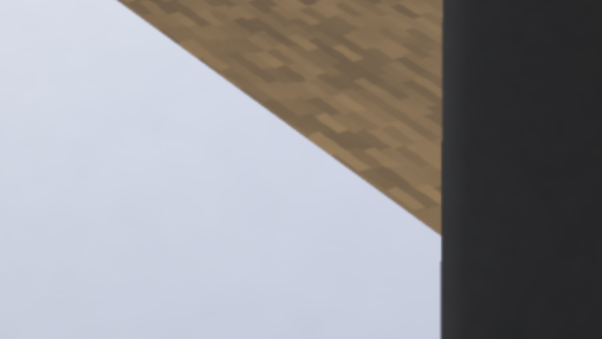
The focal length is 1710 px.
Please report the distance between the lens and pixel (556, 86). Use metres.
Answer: 0.32 m.
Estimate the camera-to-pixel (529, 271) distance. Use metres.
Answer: 0.34 m.
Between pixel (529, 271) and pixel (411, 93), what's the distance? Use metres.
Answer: 2.64 m.
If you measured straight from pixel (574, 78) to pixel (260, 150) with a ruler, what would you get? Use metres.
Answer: 0.68 m.
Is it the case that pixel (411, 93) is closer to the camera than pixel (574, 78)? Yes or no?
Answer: No.
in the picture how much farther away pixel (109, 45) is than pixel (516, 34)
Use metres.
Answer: 0.81 m.
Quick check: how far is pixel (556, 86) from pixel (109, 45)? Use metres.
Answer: 0.83 m.
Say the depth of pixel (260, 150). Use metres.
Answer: 1.00 m.
